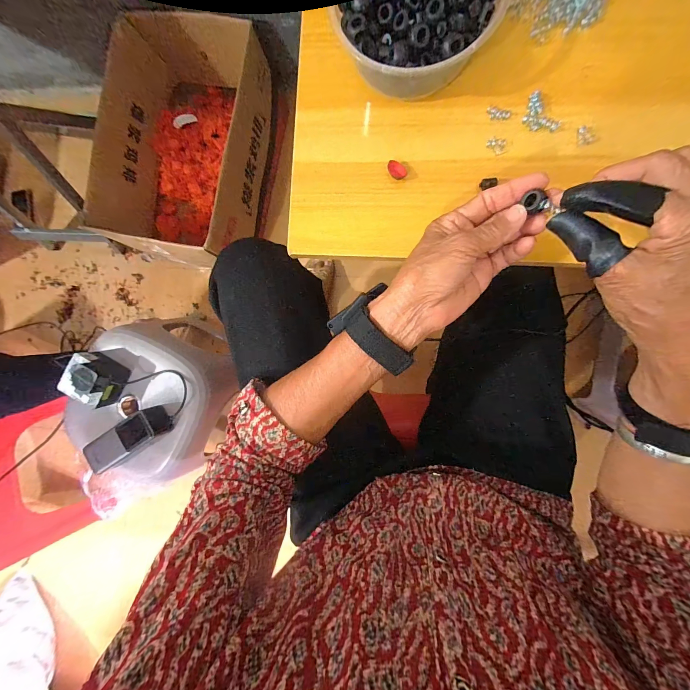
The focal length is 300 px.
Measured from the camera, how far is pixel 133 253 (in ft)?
2.873

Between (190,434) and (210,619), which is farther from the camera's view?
(190,434)

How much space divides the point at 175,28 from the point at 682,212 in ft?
3.237

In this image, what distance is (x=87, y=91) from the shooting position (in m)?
0.888

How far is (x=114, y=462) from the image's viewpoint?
505 mm

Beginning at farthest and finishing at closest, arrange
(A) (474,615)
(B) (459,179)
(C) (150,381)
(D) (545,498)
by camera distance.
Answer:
(C) (150,381)
(D) (545,498)
(B) (459,179)
(A) (474,615)

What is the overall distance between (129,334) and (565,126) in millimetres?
677

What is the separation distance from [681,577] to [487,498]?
5.50 inches

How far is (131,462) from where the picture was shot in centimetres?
53.2

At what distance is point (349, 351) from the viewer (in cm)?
25.7

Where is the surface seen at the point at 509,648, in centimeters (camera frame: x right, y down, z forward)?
(10.2, 18.9, 19.2)

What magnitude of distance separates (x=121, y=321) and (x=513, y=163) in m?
1.022

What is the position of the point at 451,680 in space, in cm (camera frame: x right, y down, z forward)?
(5.7, 18.1, 16.7)

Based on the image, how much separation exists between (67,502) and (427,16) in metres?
1.492

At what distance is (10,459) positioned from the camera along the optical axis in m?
0.659

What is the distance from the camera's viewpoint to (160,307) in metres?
0.883

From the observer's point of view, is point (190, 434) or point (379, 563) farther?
point (190, 434)

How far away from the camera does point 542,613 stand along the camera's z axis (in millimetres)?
221

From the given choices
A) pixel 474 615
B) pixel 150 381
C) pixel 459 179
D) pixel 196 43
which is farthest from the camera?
pixel 196 43

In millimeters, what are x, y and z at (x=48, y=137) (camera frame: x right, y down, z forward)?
(-880, -617, 877)

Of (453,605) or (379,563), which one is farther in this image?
(379,563)

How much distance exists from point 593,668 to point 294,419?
0.815 ft

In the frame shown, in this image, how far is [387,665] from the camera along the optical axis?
17.3 centimetres
